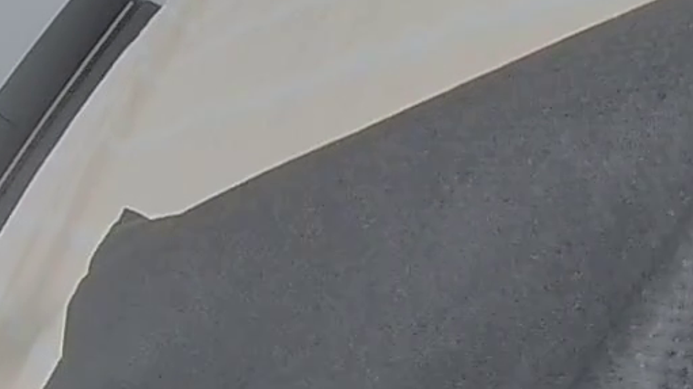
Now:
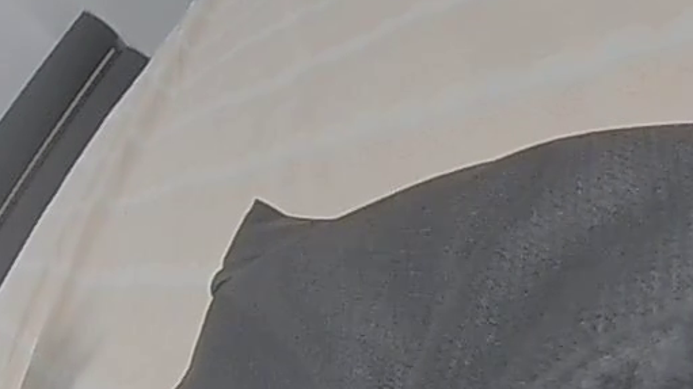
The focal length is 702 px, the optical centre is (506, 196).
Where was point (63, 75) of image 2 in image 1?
[78, 26]
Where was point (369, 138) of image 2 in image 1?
[474, 36]
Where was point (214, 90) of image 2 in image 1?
[242, 12]
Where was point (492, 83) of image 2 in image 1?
out of view
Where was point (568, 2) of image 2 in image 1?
out of view
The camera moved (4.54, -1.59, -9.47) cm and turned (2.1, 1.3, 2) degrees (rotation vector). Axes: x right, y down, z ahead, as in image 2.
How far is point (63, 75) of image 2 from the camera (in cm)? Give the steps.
Same point in image 1: (78, 26)
Lens distortion: too large to triangulate
Depth by eye ~ 201.0 cm
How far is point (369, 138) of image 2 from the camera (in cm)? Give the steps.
Same point in image 1: (474, 36)
Lens distortion: small
Without the rotation = (474, 36) rotated by (-2.1, -1.3, -2) degrees = (453, 64)
Shift in x = 453 - 369 = 84 px
Pixels from centre = 453 - 506 = -53 px
Depth = (focal length * move right - pixels from centre * move ahead) / shift = (702 * 4.54 - (-53) * (-9.47)) / 84 = (3187.08 - 501.91) / 84 = 2685.17 / 84 = 32.0 cm
